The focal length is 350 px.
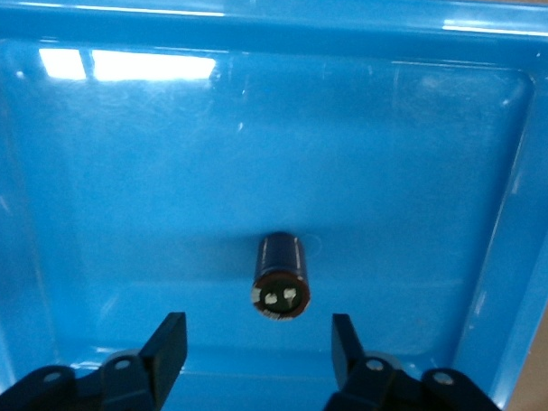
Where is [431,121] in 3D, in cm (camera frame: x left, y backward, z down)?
(-8.8, -19.2, -4.7)

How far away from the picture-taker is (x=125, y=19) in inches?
6.07

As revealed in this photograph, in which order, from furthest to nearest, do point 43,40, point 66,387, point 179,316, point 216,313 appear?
1. point 216,313
2. point 43,40
3. point 179,316
4. point 66,387

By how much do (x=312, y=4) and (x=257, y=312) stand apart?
184 mm

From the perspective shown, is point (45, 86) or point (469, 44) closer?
point (469, 44)

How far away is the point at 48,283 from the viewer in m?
0.23

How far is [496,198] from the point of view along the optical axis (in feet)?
0.68

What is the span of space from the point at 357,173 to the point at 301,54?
72mm

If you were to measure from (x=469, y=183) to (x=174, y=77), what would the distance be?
0.582ft

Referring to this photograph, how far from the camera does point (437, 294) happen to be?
23.2 cm

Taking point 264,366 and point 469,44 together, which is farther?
point 264,366

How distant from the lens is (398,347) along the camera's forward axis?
9.75 inches

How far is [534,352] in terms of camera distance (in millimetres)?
251

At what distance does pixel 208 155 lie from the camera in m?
0.20

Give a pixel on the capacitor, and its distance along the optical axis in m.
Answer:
(282, 275), 0.174 m

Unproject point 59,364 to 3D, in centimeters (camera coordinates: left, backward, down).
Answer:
(15.3, -24.8, 11.3)

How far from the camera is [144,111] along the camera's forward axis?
190 mm

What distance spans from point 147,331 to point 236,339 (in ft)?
0.20
